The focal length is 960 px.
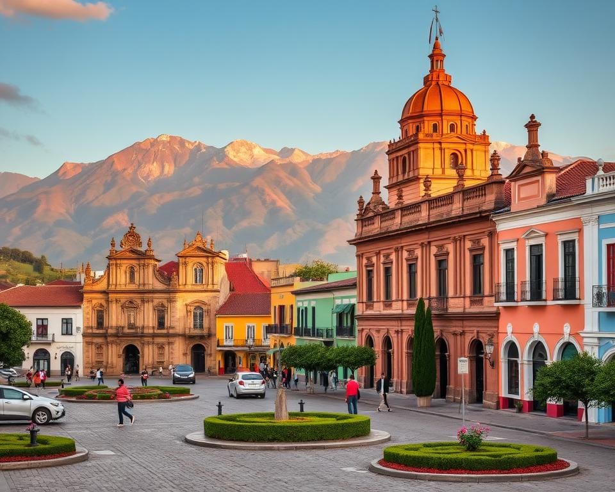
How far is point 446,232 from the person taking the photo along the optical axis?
159 feet

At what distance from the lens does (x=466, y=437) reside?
23328 mm

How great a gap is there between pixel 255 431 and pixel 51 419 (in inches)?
413

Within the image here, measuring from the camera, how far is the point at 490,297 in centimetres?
4409

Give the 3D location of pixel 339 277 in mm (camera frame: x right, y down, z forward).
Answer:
(2515, 2515, 75938)

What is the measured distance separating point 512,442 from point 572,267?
35.2ft

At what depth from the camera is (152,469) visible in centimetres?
2302

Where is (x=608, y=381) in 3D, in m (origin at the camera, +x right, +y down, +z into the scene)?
(8.99, 4.05, 28.61)

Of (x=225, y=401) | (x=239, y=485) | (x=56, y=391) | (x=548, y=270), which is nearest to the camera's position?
(x=239, y=485)

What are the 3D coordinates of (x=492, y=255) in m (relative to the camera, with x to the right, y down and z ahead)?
(8.46, 0.45, 43.84)

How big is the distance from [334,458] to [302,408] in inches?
452

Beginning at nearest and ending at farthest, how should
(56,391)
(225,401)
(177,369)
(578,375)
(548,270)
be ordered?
(578,375) → (548,270) → (225,401) → (56,391) → (177,369)

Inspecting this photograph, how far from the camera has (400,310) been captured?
54.2m

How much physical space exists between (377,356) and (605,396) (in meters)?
28.2

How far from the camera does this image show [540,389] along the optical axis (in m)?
31.1

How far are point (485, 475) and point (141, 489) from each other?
7.49 meters

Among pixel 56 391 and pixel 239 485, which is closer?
pixel 239 485

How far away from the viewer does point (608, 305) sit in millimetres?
34688

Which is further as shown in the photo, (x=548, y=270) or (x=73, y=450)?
(x=548, y=270)

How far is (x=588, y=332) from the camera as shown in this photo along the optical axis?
117 feet

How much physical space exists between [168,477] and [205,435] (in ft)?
25.9

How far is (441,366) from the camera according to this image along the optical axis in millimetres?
49312

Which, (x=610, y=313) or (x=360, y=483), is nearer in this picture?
(x=360, y=483)
